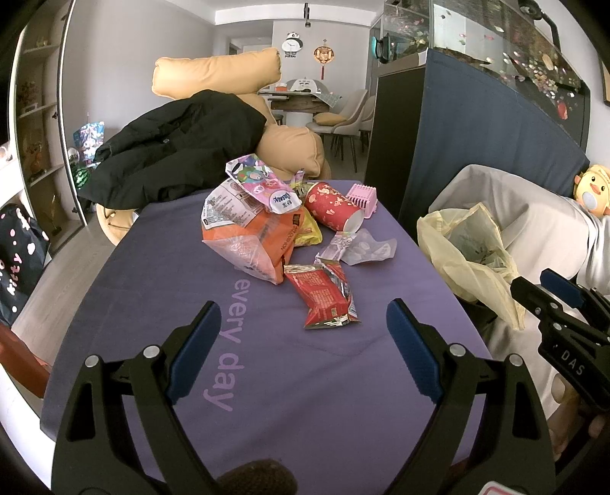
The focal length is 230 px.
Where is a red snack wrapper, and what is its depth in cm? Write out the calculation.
Pixel: (323, 300)
Opposite edges: (302, 299), (348, 285)
Size in the image = sqrt((348 - 302)^2 + (299 - 285)^2) = 48 px
Physical size: about 5.1 cm
Depth = focal length * physical size / size in the image = 230 * 5.1 / 48 = 24.4 cm
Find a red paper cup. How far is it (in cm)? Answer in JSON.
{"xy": [333, 207], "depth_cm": 34.8}
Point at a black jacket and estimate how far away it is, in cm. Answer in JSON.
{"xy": [171, 149], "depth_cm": 57.7}
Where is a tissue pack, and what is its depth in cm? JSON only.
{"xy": [262, 186], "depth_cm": 29.8}
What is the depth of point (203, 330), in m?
0.088
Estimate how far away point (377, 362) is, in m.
0.196
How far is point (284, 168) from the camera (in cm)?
66.9
